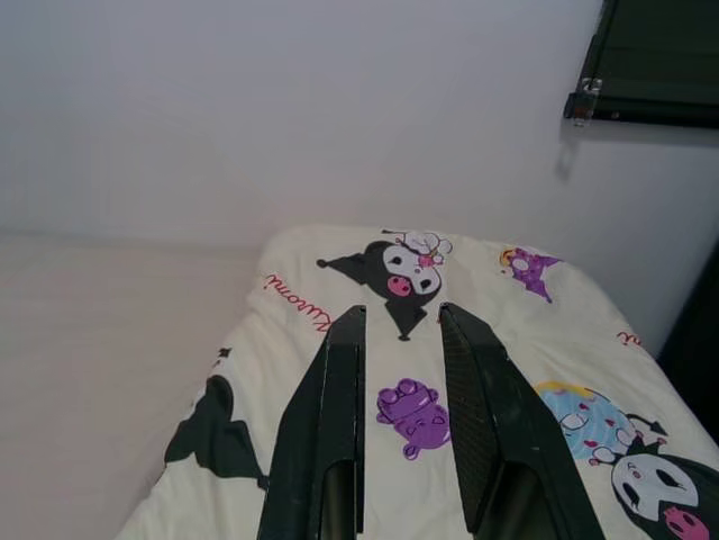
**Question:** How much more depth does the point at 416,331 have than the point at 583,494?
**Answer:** 64 cm.

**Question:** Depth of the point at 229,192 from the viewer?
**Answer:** 90 cm.

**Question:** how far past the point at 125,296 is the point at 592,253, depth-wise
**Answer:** 18 cm.

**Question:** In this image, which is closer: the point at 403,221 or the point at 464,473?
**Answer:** The point at 464,473.

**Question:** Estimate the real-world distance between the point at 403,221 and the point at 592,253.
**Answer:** 42 cm.

